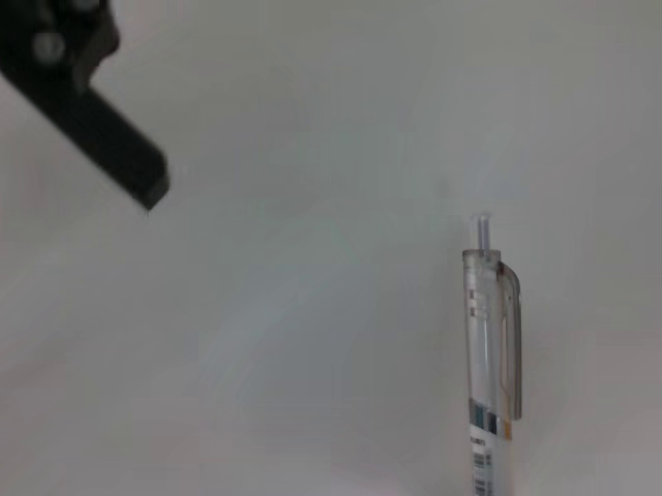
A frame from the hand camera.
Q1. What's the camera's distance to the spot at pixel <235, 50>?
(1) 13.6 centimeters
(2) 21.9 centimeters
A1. 2

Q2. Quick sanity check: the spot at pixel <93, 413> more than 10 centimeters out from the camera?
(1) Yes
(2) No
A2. 1

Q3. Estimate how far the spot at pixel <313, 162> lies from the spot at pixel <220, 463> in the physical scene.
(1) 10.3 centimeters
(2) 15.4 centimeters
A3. 1

